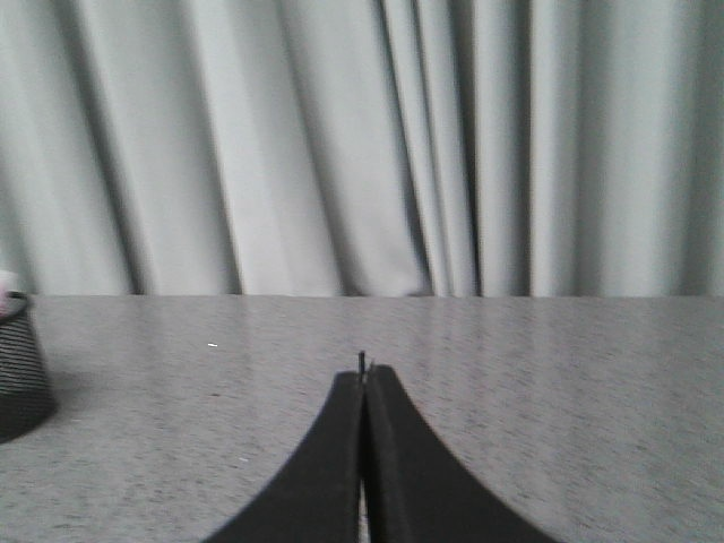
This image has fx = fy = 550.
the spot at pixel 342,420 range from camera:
3.5 in
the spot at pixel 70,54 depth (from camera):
26.2 in
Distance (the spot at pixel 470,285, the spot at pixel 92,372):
16.3 in
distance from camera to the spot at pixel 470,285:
26.3 in
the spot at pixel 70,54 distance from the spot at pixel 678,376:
28.6 in
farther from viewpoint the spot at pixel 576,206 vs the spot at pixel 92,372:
the spot at pixel 576,206
